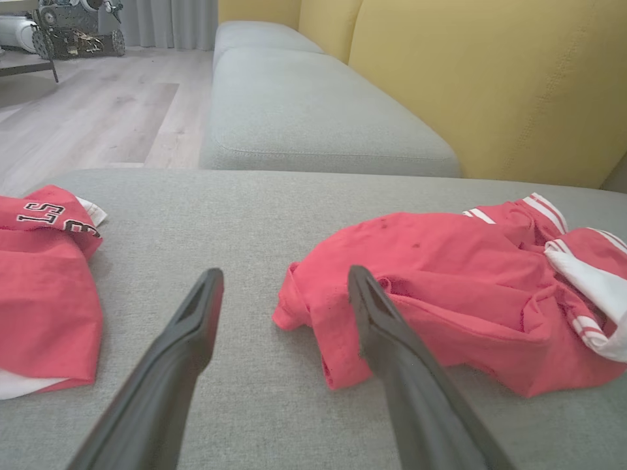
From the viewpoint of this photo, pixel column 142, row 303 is 24.0 centimetres away.
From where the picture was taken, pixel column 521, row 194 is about 50.5 centimetres away.
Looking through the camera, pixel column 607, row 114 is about 64.3 centimetres away.
